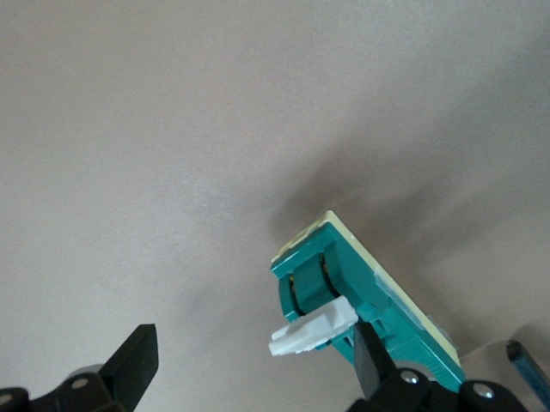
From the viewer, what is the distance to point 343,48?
16.3 cm

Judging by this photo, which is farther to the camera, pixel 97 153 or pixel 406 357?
pixel 97 153

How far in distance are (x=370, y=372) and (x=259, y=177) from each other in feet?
0.383

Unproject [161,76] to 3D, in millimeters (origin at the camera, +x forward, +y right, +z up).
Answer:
(189, -66, 75)

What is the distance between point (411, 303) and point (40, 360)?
1.076 feet

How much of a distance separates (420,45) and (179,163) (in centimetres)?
14.5

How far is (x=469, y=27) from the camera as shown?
0.486ft

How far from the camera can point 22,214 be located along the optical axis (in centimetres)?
24.9

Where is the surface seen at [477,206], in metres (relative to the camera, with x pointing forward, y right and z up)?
(0.173, 0.105, 0.000)

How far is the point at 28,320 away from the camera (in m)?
0.289

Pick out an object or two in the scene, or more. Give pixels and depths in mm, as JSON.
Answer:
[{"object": "handle", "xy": [314, 330], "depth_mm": 146}]

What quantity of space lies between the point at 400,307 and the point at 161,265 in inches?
6.25

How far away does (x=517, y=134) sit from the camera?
15.8 centimetres

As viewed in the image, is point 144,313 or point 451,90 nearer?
point 451,90

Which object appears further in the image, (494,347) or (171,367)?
(171,367)

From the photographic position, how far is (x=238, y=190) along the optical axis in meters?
0.201

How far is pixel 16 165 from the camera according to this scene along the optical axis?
0.234 metres

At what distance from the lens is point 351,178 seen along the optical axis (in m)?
0.183
